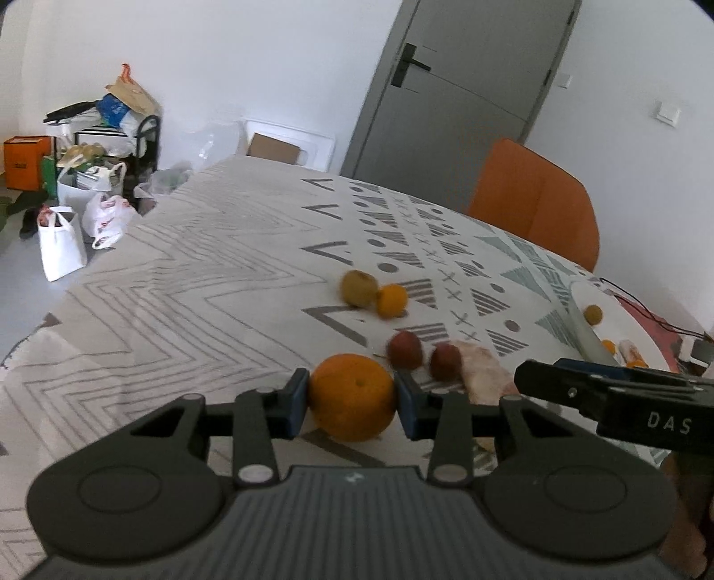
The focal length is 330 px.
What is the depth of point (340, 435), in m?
0.132
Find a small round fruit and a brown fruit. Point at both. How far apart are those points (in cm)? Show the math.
Small round fruit: pixel (358, 287), depth: about 23.6 cm
Brown fruit: pixel (405, 353), depth: about 20.1 cm
Offset across the image: about 5.1 cm
Depth offset = 23.6 - 20.1 = 3.5 cm
Distance = sqrt(offset across the image^2 + depth offset^2) = sqrt(5.1^2 + 3.5^2) = 6.2 cm
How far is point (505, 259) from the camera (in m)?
0.419
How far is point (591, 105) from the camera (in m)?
1.031
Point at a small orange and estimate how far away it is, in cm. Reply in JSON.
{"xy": [350, 393], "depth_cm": 12.9}
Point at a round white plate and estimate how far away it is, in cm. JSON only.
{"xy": [618, 325], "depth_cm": 36.3}
